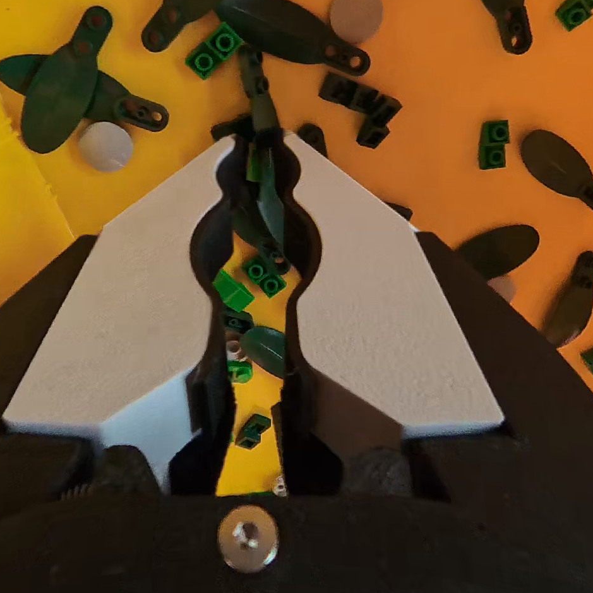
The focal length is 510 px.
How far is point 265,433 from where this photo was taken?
0.759ft

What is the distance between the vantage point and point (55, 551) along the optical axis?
5.5 centimetres

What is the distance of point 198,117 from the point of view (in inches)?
5.68

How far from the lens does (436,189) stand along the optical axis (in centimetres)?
17.5

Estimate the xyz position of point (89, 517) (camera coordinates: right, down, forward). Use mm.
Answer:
(-21, 21, 57)

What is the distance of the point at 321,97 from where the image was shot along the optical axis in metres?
0.145

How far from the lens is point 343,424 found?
0.075 metres

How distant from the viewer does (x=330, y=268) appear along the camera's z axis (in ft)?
0.292

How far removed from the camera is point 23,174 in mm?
137

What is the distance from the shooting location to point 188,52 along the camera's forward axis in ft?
0.434
